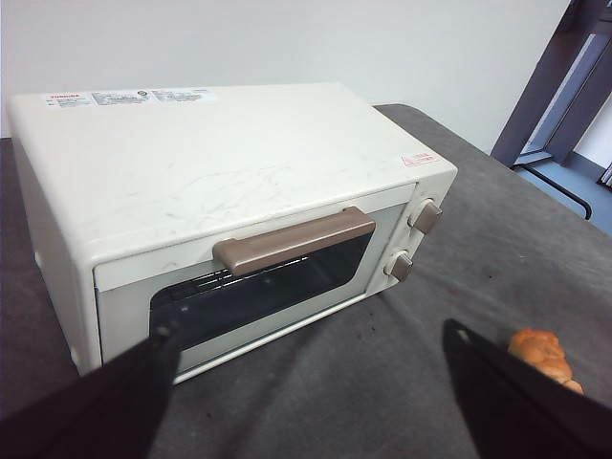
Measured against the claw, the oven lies left.
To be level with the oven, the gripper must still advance 7 inches.
